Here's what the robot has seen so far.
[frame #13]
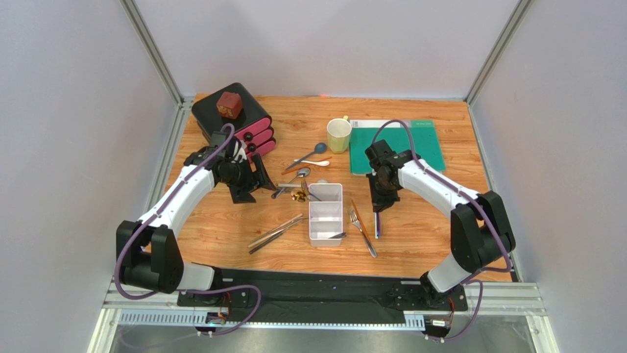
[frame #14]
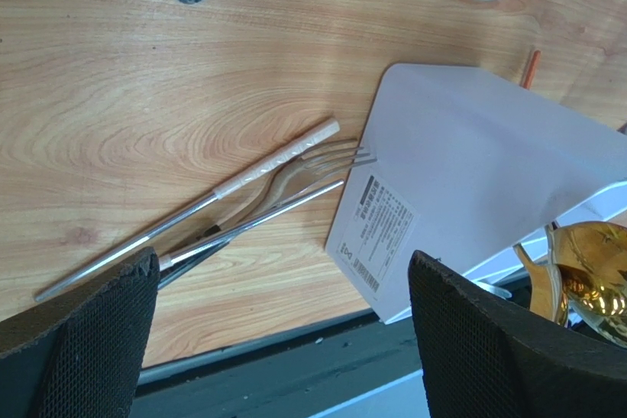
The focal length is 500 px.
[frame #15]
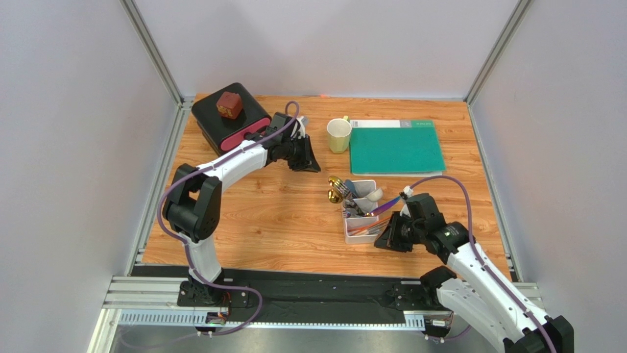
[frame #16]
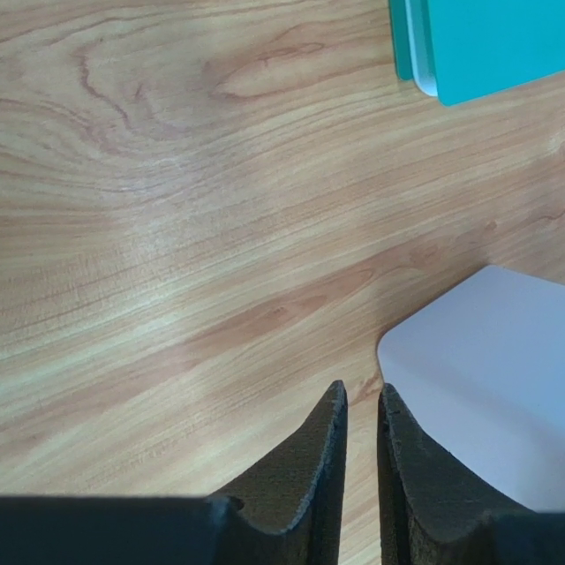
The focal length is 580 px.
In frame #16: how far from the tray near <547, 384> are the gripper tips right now 111 mm
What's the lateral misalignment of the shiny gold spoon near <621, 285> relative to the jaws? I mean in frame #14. 117 mm to the right
